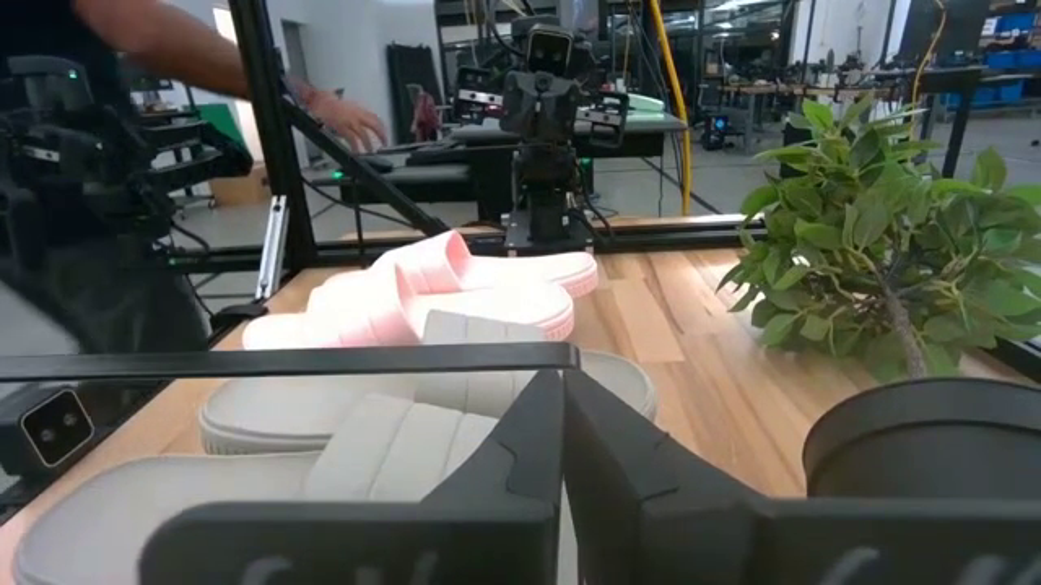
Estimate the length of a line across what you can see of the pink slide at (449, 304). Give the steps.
True span ≈ 20.2 cm
Edges: (307, 309), (572, 300)
Span in pixels = sqrt((572 - 307)^2 + (309 - 300)^2) = 265 px
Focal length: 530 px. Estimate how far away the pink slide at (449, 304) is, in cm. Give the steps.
Depth = focal length * true span / span in pixels = 530 * 20.2 / 265 = 40.4 cm
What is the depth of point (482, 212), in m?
1.119
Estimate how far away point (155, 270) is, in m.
0.814
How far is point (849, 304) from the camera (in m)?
0.415
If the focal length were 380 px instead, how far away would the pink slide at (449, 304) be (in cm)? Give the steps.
Depth = focal length * true span / span in pixels = 380 * 20.2 / 265 = 29.0 cm
